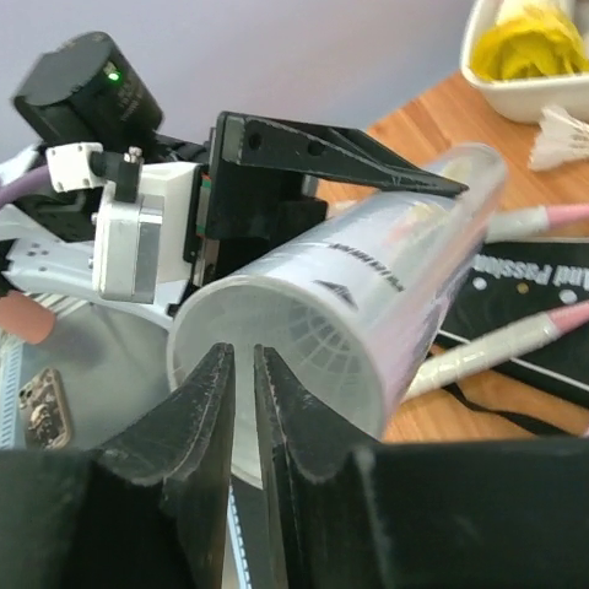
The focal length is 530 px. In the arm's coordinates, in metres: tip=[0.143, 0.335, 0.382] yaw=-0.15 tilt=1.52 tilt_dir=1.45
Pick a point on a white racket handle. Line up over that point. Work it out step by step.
White racket handle: pixel (528, 334)
Where the gripper would land: (470, 550)
Gap right in the image ≈ 0.085 m
Gap up in the image ≈ 0.160 m
Image right, in the arm's axes = (cos(yaw), sin(yaw)) = (cos(-0.15), sin(-0.15)) = (0.989, -0.149)
Image up, in the arm's axes = (-sin(yaw), cos(yaw)) = (0.149, 0.989)
Move = gap right × image right + gap up × image up = 0.085 × (0.989, -0.149) + 0.160 × (0.149, 0.989) = (0.108, 0.146) m
Target = tip + move = (0.143, 0.335) + (0.108, 0.146) = (0.251, 0.481) m
Distance to move = √(0.108² + 0.146²) = 0.182 m
Already lined up (within 0.02 m)? 0.182 ≥ 0.02, so no
